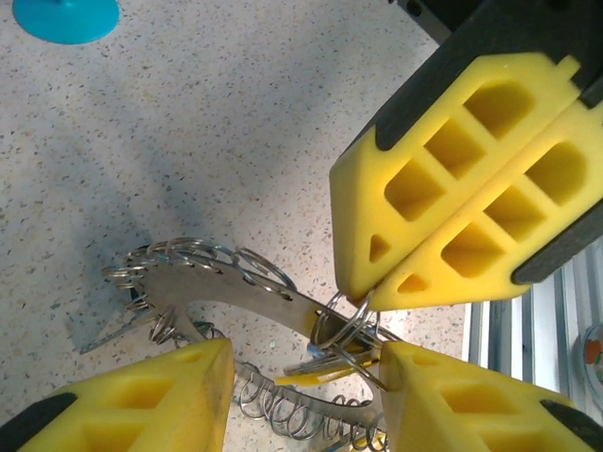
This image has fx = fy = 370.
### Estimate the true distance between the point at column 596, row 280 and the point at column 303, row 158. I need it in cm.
Approximately 26.3 cm.

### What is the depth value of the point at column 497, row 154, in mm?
It's 74 mm away.

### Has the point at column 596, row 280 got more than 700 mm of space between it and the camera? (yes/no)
no

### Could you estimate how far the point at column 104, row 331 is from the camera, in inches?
Estimated at 8.2 in.

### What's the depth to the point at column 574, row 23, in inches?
That's 2.8 in.

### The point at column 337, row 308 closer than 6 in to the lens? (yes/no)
no

